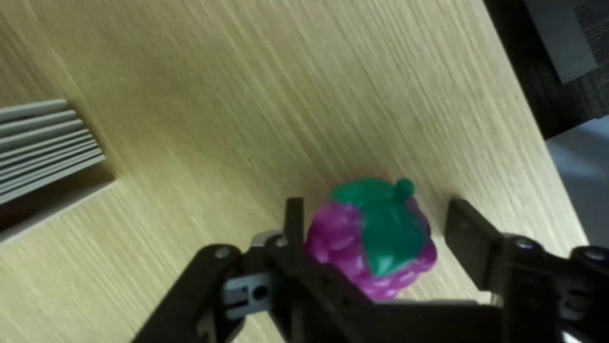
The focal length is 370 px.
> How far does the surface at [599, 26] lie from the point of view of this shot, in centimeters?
79.4 cm
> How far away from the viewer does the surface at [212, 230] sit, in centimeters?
19.3 cm
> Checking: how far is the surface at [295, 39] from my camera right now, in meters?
0.155 m
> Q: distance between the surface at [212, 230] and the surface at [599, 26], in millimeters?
973 mm
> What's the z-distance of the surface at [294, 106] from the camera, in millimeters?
164 mm
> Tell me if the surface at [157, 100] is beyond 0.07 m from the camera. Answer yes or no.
Yes
